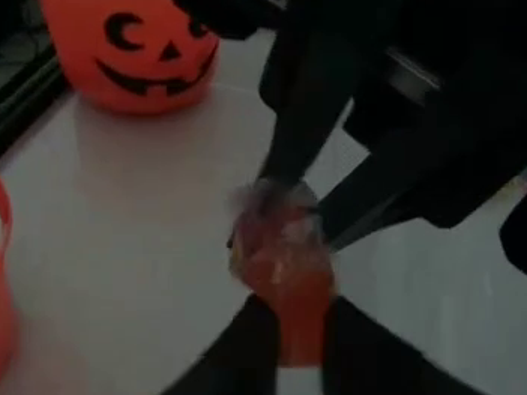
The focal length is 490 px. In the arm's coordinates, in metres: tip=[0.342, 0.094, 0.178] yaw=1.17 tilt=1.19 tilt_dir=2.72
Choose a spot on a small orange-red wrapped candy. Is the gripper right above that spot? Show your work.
Small orange-red wrapped candy: pixel (287, 278)
Going straight down, the gripper lands at: (305, 319)
Offset right in the picture ≈ -0.006 m
Offset up in the picture ≈ -0.001 m
Picture right, in the arm's axes = (cos(yaw), sin(yaw)) = (cos(1.17), sin(1.17)) = (0.390, 0.921)
Picture up, in the arm's axes = (-sin(yaw), cos(yaw)) = (-0.921, 0.390)
Move = offset right · picture right + offset up · picture up = -0.006 · (0.390, 0.921) + (-0.001) · (-0.921, 0.390) = (-0.001, -0.006) m
New position = tip + move = (0.342, 0.094) + (-0.001, -0.006) = (0.341, 0.088) m
Distance to move = √((-0.001)² + (-0.006)²) = 0.006 m
Lined up (within 0.02 m)? 0.006 < 0.02, so yes
